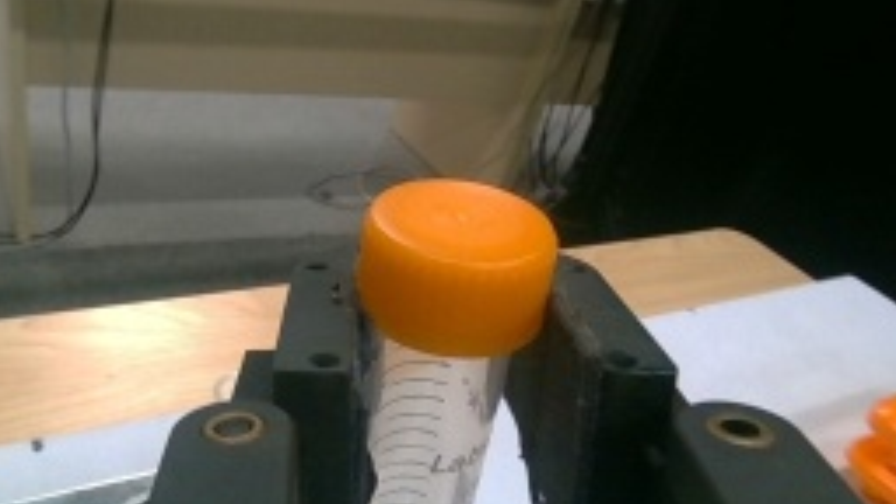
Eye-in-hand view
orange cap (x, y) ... x=453, y=260
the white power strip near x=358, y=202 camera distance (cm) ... white power strip not visible
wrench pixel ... no wrench visible
